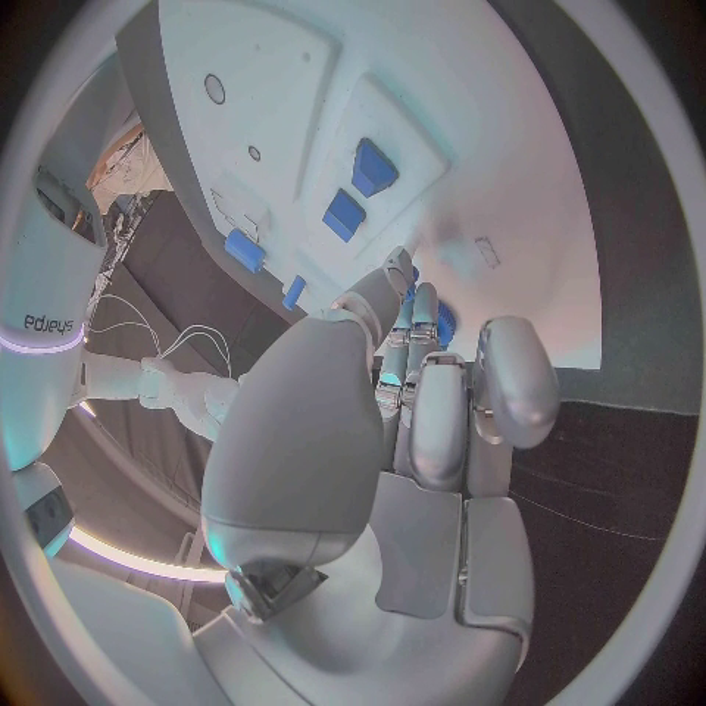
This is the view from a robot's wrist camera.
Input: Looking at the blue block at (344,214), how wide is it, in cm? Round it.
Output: In reality, the blue block at (344,214) is 2cm wide.
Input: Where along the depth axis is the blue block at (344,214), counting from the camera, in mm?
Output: The camera sees the blue block at (344,214) at a depth of 117mm.
